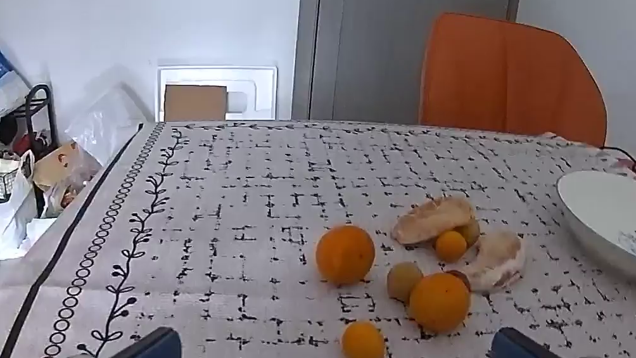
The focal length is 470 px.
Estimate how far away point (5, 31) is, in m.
1.441
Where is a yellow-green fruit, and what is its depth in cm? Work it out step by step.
Pixel: (405, 275)
Endpoints: (392, 297), (412, 263)
Apparent span = sqrt((412 - 392)^2 + (297 - 263)^2) = 39 px
Real span ≈ 2.7 cm
Depth = focal length * real span / apparent span = 470 * 2.7 / 39 = 32.5 cm
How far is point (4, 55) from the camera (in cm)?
148.6
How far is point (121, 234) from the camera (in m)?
0.350
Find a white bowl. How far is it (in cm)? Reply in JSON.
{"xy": [633, 227], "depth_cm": 44.7}
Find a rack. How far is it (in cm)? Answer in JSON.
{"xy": [38, 101], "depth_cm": 154.4}
